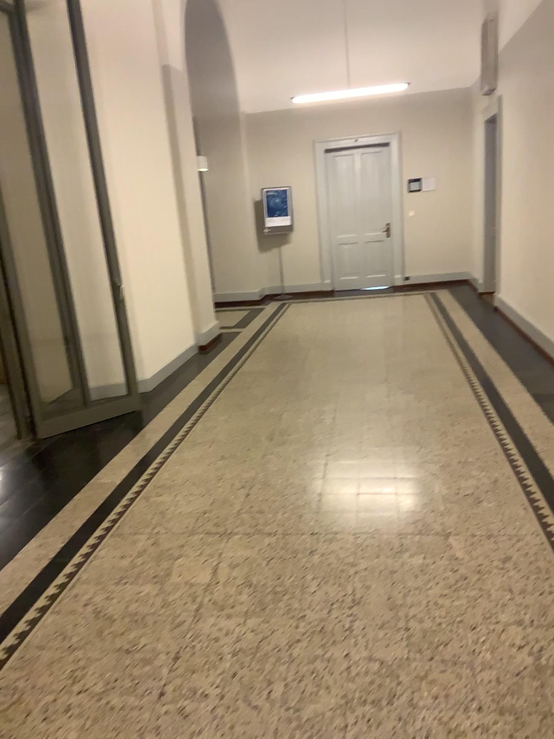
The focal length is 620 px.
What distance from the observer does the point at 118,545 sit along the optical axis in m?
2.96

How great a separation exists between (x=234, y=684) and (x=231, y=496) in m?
1.38

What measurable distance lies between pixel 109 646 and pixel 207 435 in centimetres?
209

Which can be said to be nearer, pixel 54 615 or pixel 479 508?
pixel 54 615

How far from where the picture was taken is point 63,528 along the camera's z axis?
316 centimetres

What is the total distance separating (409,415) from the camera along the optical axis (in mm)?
4359

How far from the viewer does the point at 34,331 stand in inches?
176

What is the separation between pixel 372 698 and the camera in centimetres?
191

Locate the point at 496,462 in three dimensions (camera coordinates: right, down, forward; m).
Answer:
(1.25, 0.57, 3.48)

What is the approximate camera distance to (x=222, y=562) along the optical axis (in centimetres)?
273

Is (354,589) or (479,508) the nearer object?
(354,589)

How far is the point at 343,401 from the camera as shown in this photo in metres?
4.77

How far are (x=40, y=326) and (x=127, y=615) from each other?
2689 mm

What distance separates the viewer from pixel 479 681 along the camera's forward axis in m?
1.94

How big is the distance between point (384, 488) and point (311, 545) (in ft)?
2.21

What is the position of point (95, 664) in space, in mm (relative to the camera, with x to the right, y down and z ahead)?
(-639, 1071, 2180)

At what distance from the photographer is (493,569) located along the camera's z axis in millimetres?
2508

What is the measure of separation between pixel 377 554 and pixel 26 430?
2.92 metres

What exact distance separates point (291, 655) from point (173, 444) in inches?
87.5

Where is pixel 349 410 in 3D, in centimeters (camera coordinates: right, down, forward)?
(55, 36, 457)
